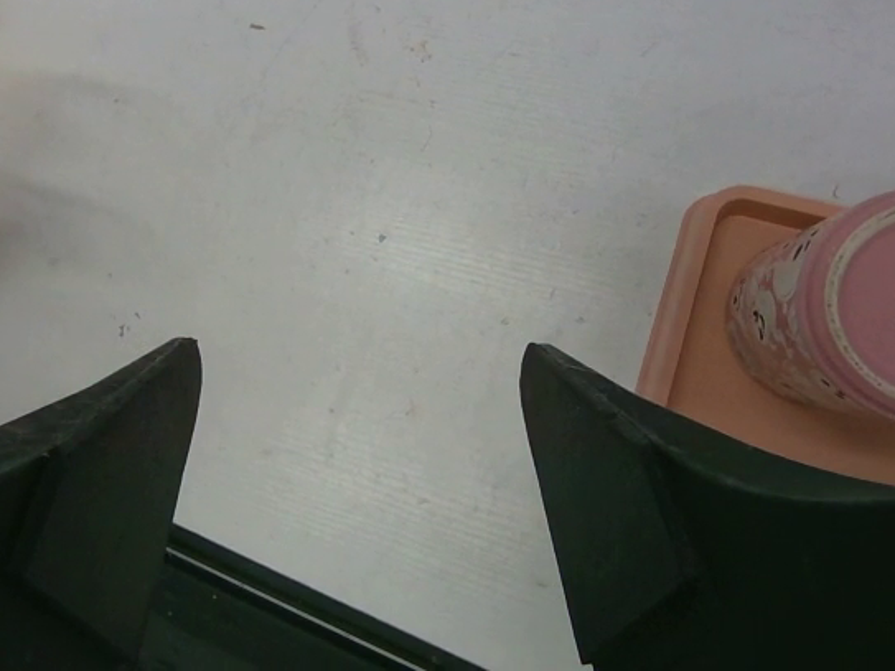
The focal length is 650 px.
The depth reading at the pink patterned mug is 230 mm.
